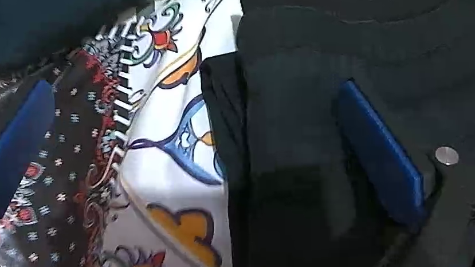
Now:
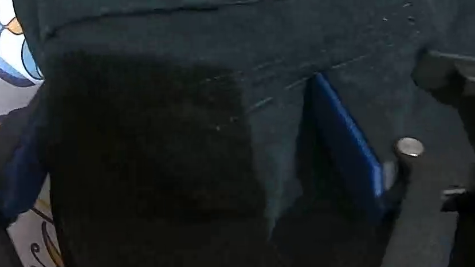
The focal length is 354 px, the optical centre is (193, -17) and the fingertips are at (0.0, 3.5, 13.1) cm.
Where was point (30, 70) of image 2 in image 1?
[220, 174]
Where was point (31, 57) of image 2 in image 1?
[222, 164]
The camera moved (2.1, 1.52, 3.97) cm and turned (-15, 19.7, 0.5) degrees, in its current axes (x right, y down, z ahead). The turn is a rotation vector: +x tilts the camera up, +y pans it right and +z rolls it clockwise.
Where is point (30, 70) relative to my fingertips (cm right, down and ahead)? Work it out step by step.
In image 1: (220, 174)
Lens distortion: too large to triangulate
Estimated depth ≈ 11.4 cm
Right of the camera ≈ -5.8 cm
Down from the camera ≈ 3.1 cm
Offset = (right, down, depth) - fingertips = (-5.8, 3.1, 11.4) - (0.0, 3.5, 13.1) = (-5.8, -0.4, -1.7) cm
Would the fingertips close on that exact spot? no
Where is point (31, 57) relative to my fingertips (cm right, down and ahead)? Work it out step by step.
In image 1: (222, 164)
Lens distortion: too large to triangulate
Estimated depth ≈ 11.6 cm
Right of the camera ≈ -5.9 cm
Down from the camera ≈ 2.7 cm
Offset = (right, down, depth) - fingertips = (-5.9, 2.7, 11.6) - (0.0, 3.5, 13.1) = (-5.9, -0.8, -1.5) cm
Would the fingertips close on that exact spot? no
